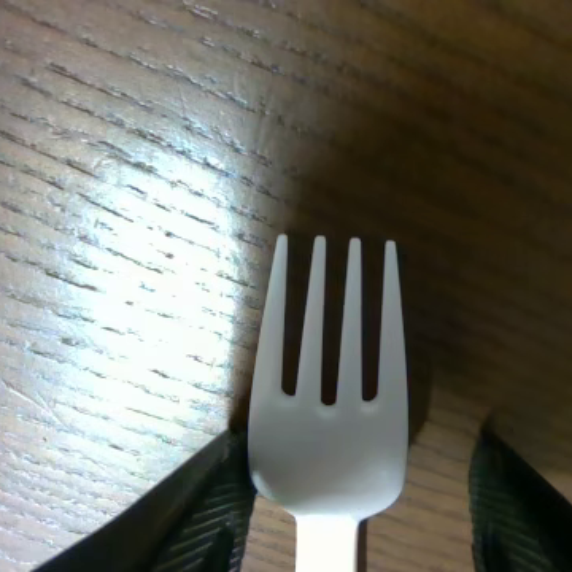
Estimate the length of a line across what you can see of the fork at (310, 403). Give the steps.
True size ≈ 2.5 cm
Edges: (250, 403), (407, 403)
Size in pixels = 407 − 250 = 157 px
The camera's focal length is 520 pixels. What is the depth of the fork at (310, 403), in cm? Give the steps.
Distance = focal length × true size ÷ size in pixels = 520 × 2.5 ÷ 157 = 8.3 cm
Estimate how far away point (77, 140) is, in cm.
6.9
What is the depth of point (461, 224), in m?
0.07
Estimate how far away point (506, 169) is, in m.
0.07
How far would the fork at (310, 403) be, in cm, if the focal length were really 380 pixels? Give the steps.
Distance = focal length × true size ÷ size in pixels = 380 × 2.5 ÷ 157 = 6.1 cm
